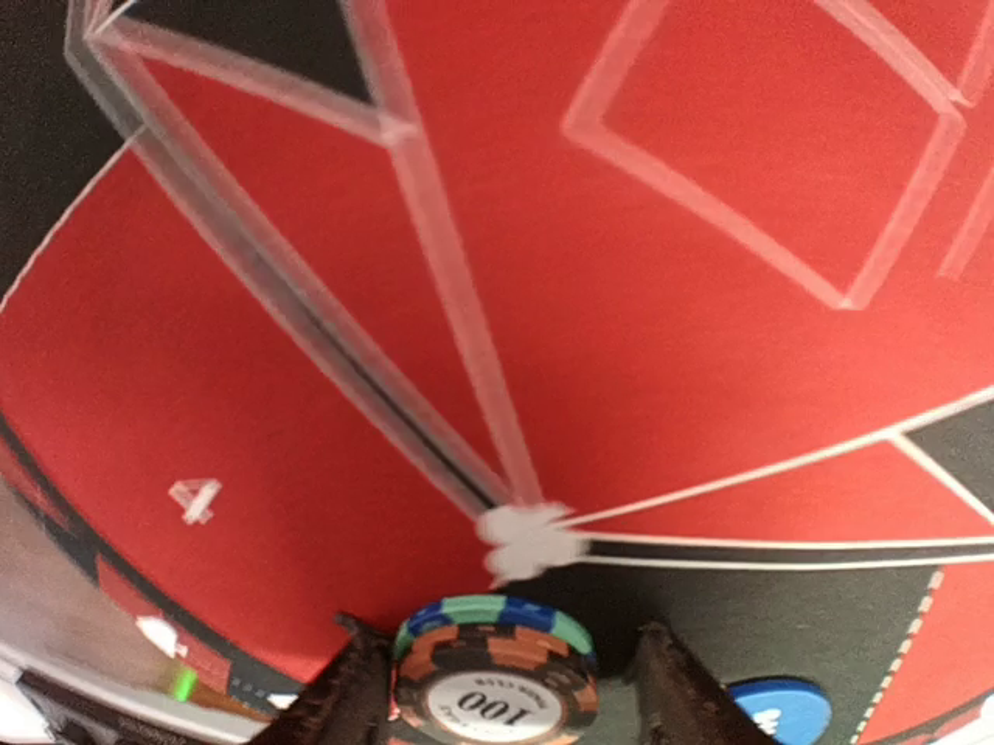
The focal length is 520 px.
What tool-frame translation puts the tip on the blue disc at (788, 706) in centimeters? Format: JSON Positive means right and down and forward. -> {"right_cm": 6.3, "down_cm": 2.0, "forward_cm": -0.7}
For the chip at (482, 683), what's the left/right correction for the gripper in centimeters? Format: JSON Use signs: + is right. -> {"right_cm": -0.6}
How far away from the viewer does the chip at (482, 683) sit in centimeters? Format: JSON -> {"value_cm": 8.3}
